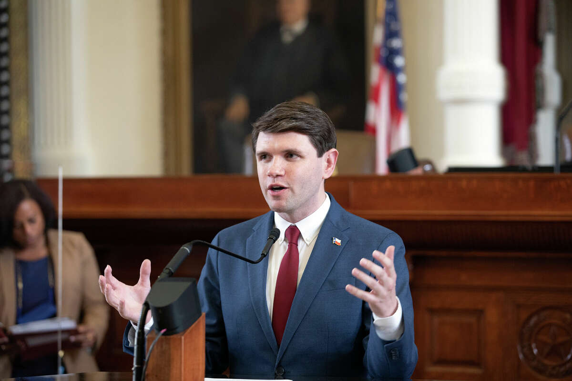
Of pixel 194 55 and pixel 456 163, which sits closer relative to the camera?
pixel 456 163

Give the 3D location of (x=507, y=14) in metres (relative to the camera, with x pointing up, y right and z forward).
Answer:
(1.73, 2.18, 13.05)

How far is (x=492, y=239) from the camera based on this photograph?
6.09 metres

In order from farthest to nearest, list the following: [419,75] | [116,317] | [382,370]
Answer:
[419,75]
[116,317]
[382,370]

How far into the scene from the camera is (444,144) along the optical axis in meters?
14.0

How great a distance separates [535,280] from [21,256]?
2527 millimetres

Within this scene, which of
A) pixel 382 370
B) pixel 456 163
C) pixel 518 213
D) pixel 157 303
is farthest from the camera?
pixel 456 163

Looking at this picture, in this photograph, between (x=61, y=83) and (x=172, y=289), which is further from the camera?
(x=61, y=83)

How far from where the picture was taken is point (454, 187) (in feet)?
20.0

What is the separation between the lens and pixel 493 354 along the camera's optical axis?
240 inches

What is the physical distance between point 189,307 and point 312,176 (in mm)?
1037

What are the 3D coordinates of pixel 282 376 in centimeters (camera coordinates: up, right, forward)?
(-53, -1, 376)

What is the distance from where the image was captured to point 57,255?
6.68 metres

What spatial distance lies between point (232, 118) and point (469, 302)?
9438 mm

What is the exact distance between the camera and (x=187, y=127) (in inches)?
619

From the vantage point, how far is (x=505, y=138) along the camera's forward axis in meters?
13.0

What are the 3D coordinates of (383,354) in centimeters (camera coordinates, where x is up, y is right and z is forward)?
(-44, 26, 356)

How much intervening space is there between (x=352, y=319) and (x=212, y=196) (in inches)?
111

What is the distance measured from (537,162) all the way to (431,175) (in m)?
7.09

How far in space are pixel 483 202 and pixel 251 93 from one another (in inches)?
371

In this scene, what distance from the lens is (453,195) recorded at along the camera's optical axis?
609cm

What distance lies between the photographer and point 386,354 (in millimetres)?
3549

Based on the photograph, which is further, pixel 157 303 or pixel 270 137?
pixel 270 137
